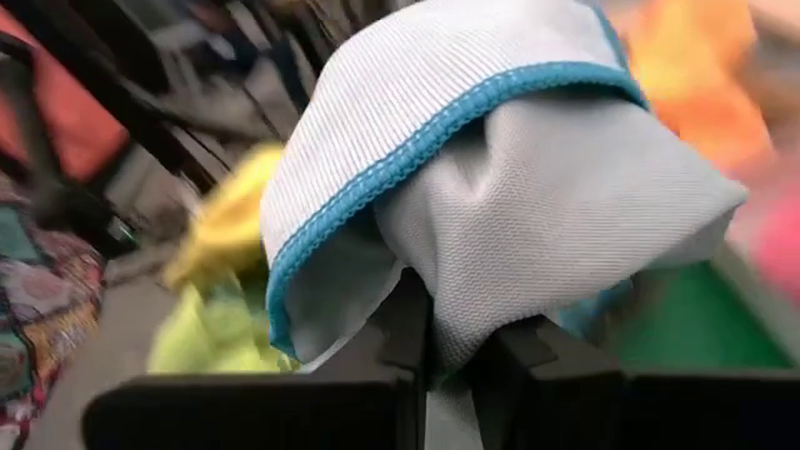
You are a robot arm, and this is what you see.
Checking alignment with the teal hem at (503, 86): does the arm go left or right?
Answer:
right
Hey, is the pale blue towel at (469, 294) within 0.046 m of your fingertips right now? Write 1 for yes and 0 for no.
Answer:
1
